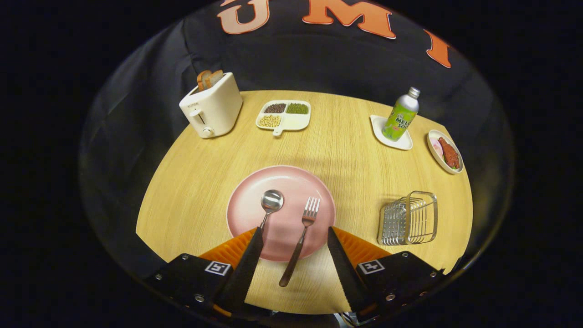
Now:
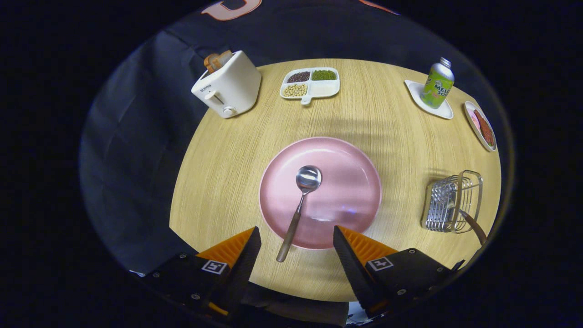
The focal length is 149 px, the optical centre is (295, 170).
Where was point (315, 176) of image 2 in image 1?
[278, 199]
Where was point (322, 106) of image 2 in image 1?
[291, 138]
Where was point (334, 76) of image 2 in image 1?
[306, 110]
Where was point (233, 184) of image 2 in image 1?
[203, 200]
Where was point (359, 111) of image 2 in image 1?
[323, 145]
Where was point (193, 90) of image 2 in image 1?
[181, 104]
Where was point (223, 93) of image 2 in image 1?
[207, 113]
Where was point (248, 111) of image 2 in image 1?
[225, 135]
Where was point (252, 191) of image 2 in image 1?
[220, 209]
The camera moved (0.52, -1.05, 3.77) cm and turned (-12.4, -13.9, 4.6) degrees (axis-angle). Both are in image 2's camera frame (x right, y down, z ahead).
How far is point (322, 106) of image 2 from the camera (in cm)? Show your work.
Same point in image 1: (291, 138)
Lens distortion: too large to triangulate
Depth by eye ≈ 31.3 cm
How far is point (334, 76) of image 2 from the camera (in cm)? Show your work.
Same point in image 1: (306, 110)
Lens distortion: too large to triangulate
Depth by eye ≈ 32.3 cm
